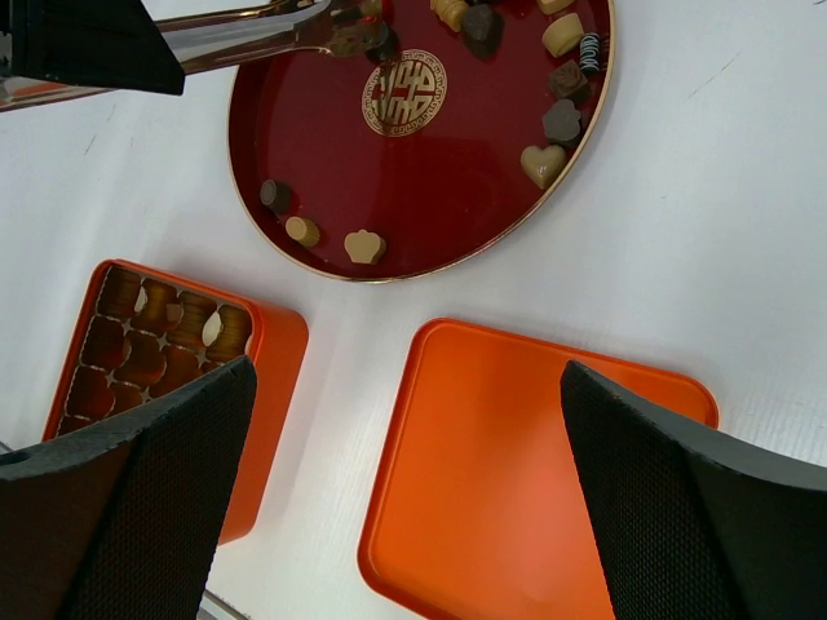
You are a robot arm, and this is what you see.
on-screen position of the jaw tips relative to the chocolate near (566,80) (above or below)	below
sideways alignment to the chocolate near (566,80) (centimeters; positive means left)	-9.6
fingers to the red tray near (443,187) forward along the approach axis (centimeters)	21.2
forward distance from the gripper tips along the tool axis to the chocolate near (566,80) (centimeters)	23.0
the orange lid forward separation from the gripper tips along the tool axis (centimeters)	1.3
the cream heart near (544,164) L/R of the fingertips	right
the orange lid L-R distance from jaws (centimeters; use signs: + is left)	-4.2
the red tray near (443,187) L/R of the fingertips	right
